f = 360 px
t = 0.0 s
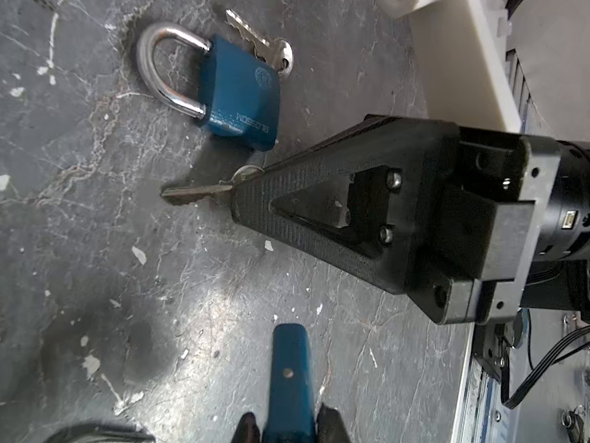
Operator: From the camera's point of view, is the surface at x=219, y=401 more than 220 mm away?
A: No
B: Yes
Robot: A
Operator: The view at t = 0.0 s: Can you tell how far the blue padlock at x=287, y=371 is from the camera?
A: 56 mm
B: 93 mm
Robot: B
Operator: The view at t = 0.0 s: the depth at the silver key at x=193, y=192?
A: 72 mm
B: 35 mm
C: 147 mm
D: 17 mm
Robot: C
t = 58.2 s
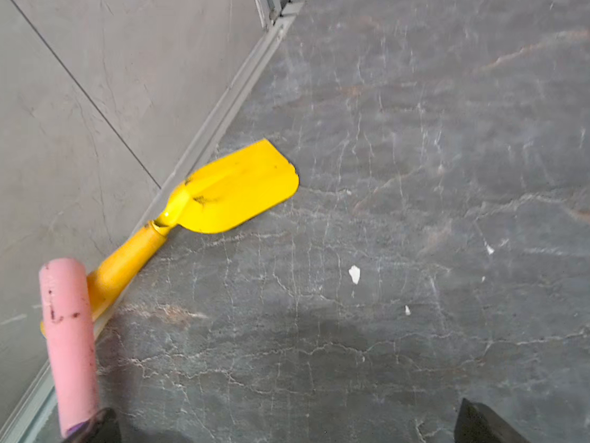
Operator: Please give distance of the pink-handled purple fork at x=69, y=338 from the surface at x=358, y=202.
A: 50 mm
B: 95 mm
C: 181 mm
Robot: C
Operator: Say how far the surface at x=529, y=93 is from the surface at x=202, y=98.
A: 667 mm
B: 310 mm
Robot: B
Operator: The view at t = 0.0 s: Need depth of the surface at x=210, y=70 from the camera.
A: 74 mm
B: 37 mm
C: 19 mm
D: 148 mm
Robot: D
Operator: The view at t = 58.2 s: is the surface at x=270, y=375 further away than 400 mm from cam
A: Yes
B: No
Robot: B
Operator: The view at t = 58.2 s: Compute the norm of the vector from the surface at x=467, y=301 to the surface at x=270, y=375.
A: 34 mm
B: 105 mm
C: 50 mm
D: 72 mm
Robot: B
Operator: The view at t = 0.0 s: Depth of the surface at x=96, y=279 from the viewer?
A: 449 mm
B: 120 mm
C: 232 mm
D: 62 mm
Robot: B
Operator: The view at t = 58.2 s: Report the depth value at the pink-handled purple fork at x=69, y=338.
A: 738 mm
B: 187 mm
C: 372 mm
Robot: B
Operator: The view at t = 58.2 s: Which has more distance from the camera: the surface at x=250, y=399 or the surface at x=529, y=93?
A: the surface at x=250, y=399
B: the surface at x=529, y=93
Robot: B
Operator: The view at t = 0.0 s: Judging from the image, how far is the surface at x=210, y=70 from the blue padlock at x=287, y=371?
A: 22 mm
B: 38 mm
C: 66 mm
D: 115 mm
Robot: D
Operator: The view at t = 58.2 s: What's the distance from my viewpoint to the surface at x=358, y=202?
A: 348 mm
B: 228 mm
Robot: B
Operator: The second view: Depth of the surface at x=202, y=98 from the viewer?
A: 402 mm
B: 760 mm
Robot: A
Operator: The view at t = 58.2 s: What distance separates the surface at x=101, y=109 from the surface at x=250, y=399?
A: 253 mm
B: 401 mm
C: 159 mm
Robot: A
